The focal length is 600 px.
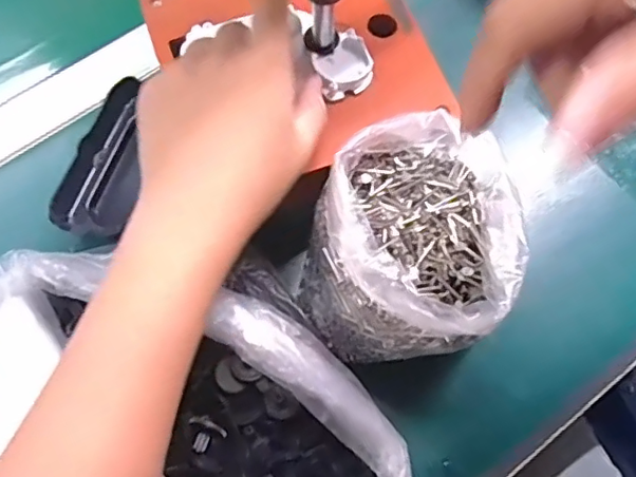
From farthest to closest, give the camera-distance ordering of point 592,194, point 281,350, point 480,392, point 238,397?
point 592,194 → point 480,392 → point 238,397 → point 281,350

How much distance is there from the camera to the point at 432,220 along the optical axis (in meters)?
0.298

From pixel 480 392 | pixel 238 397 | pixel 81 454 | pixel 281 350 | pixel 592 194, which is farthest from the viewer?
pixel 592 194

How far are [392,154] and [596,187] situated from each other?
0.166 meters

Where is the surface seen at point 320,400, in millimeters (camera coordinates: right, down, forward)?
(1, 80, 297)

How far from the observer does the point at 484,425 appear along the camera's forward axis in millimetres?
352

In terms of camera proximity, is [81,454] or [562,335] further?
[562,335]

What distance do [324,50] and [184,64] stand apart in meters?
0.107

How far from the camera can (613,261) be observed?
0.386m

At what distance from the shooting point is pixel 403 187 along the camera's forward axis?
1.013 ft

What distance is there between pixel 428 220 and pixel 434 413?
126mm

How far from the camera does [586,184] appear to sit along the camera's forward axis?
398mm

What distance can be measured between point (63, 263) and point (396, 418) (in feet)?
0.661

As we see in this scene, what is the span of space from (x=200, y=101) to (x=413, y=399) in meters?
0.211

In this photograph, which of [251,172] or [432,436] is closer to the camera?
[251,172]

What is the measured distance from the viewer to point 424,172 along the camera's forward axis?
1.023 ft

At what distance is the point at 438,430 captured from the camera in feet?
1.149

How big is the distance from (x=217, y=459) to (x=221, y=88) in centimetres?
18.4

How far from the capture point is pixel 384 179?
0.314 meters

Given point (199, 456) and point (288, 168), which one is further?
point (199, 456)

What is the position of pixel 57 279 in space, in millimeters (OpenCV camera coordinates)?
(-129, 20, 299)

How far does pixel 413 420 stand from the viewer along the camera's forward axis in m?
0.351

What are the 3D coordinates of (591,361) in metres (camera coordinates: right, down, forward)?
(0.167, 0.075, 0.369)
